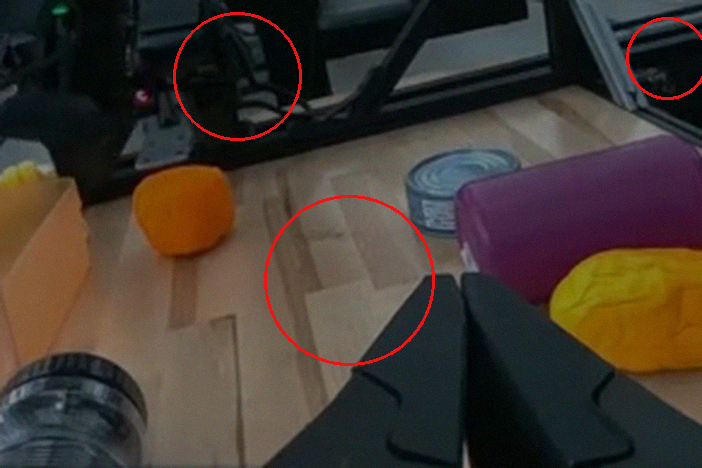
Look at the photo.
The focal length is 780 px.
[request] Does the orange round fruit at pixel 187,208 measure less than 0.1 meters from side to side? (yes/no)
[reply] yes
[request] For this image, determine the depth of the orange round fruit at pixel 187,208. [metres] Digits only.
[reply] 0.568
